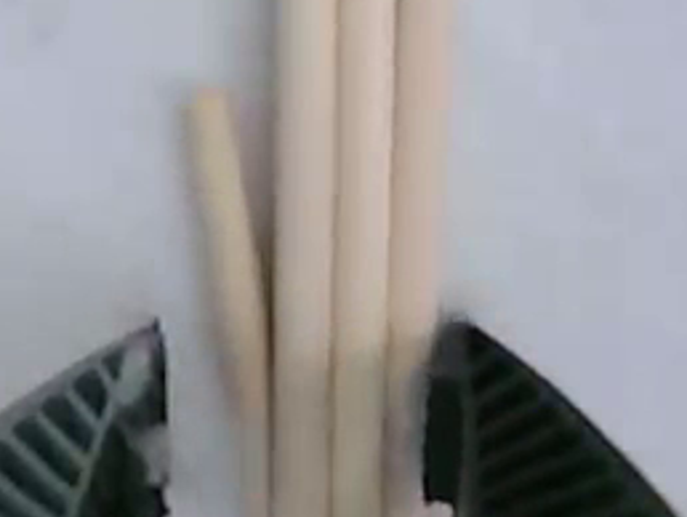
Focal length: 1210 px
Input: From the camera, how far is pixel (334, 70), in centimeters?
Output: ~13.1 centimeters
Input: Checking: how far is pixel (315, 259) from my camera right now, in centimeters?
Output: ~13.6 centimeters
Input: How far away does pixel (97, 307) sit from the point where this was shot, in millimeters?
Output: ~144 millimeters
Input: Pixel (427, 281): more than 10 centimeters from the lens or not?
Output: yes
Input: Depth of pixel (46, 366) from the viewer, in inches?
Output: ~5.8 inches
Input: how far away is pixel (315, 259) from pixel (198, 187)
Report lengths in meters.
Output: ~0.016 meters
